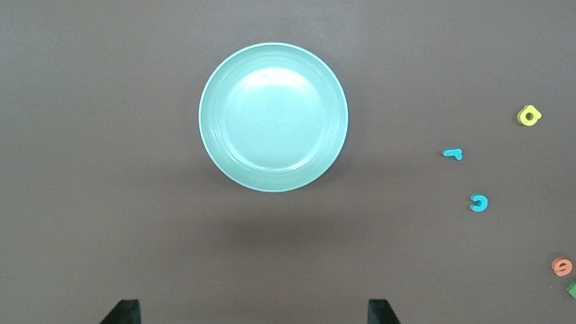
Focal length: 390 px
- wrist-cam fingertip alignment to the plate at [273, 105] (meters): right: 0.001 and up: 0.107
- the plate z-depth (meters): 0.525
